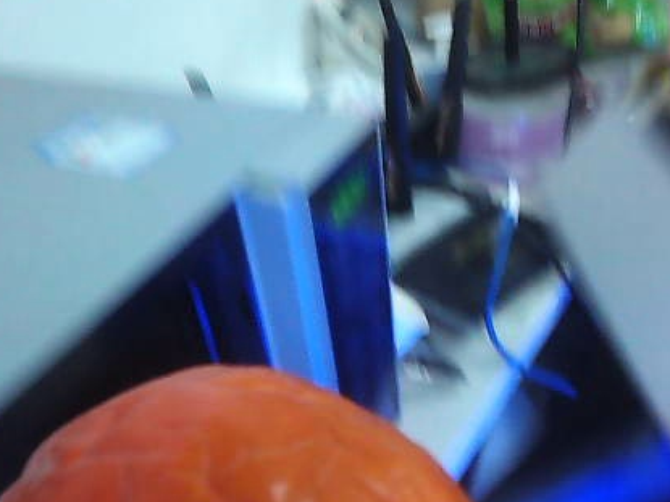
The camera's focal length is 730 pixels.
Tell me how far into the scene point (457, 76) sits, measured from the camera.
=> I'd estimate 29.2 inches.
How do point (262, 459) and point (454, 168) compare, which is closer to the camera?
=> Looks like point (262, 459).
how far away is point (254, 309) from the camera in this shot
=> 15.0 inches.
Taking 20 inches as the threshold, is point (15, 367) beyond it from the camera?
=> no
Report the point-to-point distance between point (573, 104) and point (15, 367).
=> Close to 26.1 inches.
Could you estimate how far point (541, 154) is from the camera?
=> It's about 30.3 inches away.
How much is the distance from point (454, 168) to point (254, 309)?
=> They're about 16.9 inches apart.
